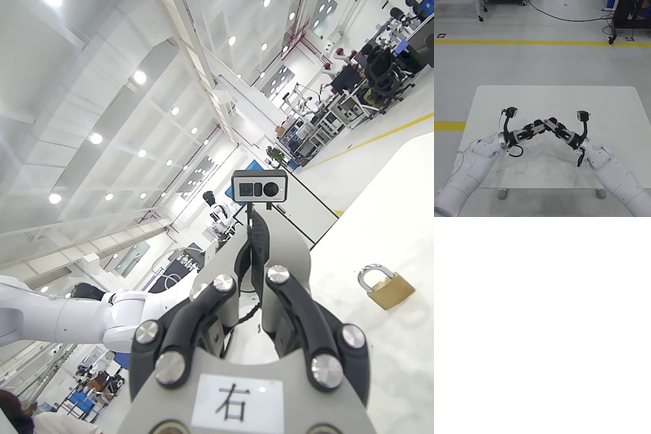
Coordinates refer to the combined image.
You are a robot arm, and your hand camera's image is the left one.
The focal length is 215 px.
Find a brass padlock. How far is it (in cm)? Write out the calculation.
Location: (386, 289)
Endpoints: (371, 299), (395, 272)
Apparent size = √((395 − 371)² + (299 − 272)²) = 36 px
True size ≈ 4.4 cm
Depth = focal length × true size ÷ apparent size = 215 × 4.4 ÷ 36 = 26.3 cm
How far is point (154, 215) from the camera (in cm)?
630.1
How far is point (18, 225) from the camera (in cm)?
320.4
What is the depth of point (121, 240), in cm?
568.7
